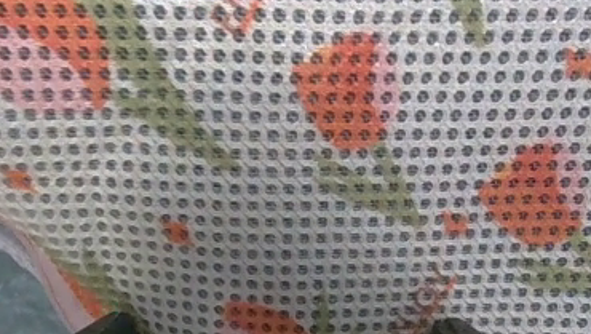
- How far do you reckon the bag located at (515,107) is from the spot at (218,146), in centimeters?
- My estimate is 5.6 centimeters.
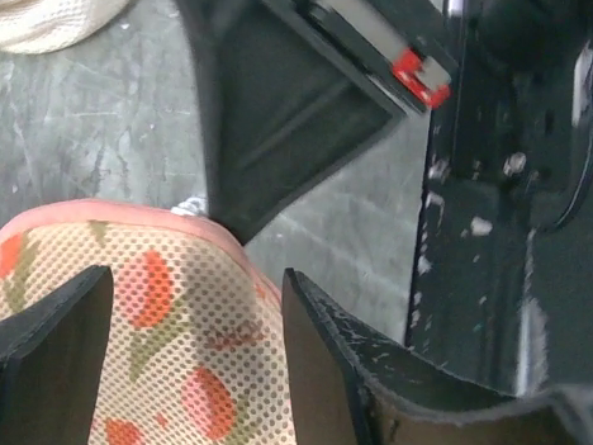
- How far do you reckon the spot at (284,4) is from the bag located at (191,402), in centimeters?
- My estimate is 12.9 centimeters.
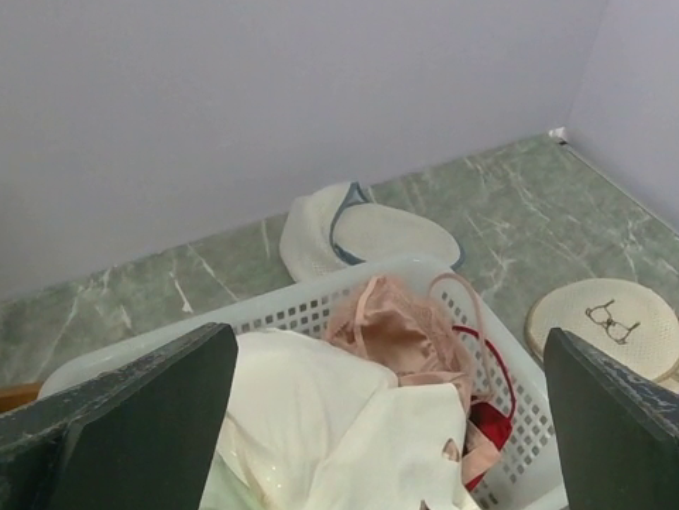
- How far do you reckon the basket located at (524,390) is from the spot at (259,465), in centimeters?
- My estimate is 21.9 centimeters.
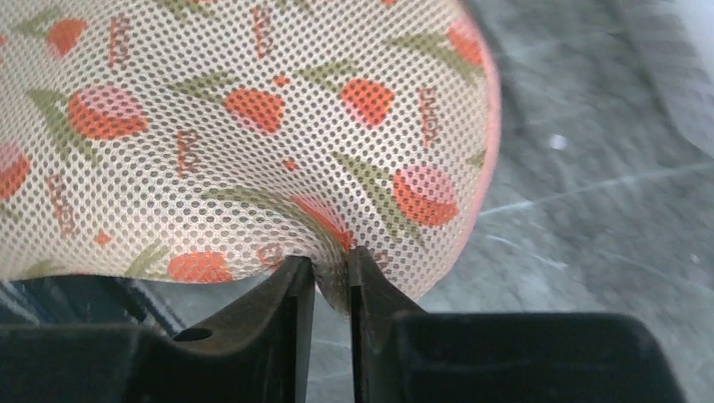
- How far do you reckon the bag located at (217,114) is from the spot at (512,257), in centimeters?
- My estimate is 16.5 centimeters.
